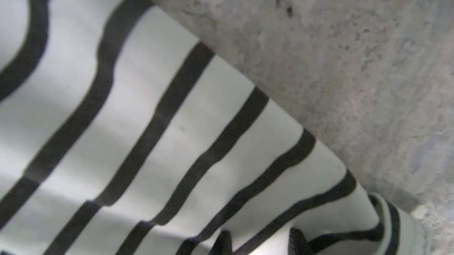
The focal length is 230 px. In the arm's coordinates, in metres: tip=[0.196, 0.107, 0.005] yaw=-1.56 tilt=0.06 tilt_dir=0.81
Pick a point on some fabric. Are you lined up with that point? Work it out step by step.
Fabric: pixel (105, 147)
Going straight down, the gripper lands at: (256, 243)
Offset right in the image: about -0.044 m
Offset up in the image: about 0.047 m
Image right, in the arm's axes = (cos(yaw), sin(yaw)) = (cos(-1.56), sin(-1.56)) = (0.011, -1.000)
Image up, in the arm's axes = (-sin(yaw), cos(yaw)) = (1.000, 0.011)
Move = offset right * image right + offset up * image up = -0.044 * (0.011, -1.000) + 0.047 * (1.000, 0.011) = (0.047, 0.045) m
Target = tip + move = (0.196, 0.107) + (0.047, 0.045) = (0.243, 0.152) m
Distance to move = sqrt(0.047^2 + 0.045^2) = 0.065 m
Lined up (within 0.02 m)? 0.065 >= 0.02, so no
